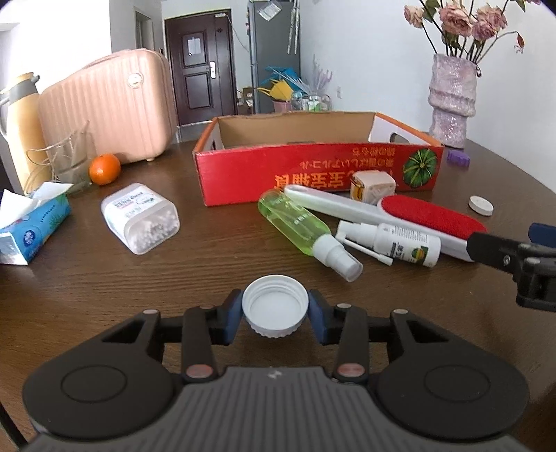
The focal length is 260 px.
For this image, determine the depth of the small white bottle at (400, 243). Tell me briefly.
About 208 millimetres.
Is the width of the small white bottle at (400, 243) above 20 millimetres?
yep
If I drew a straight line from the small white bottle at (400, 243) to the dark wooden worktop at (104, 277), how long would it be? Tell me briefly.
~282 millimetres
